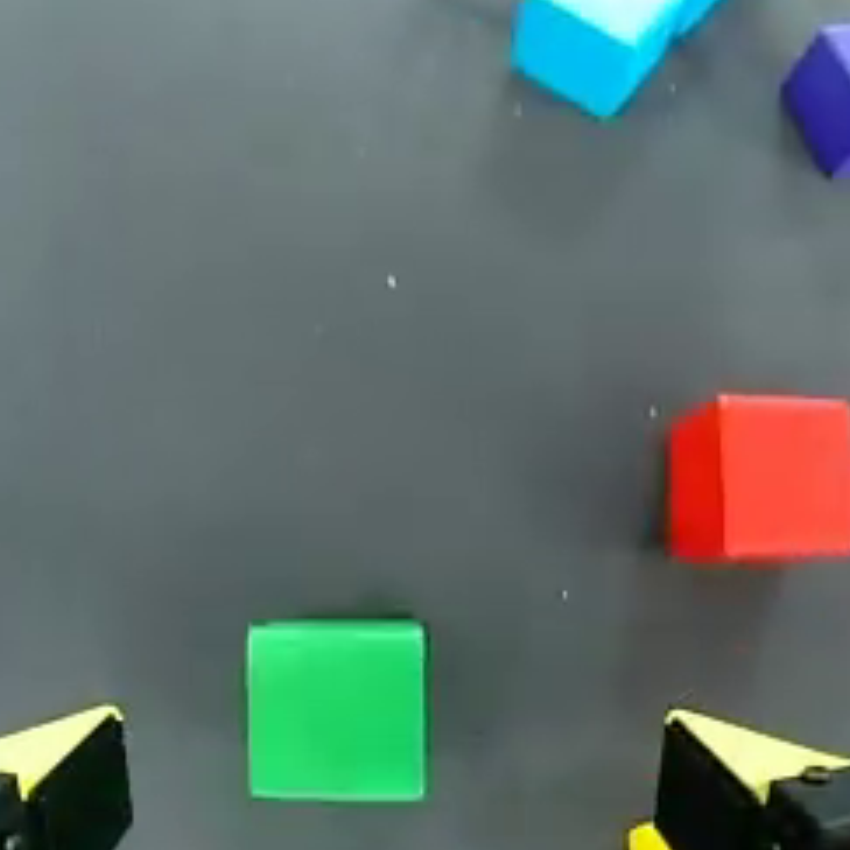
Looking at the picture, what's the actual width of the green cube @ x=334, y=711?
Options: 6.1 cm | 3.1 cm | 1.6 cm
3.1 cm
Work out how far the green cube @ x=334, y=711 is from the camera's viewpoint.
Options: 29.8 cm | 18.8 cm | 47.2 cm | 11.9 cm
11.9 cm
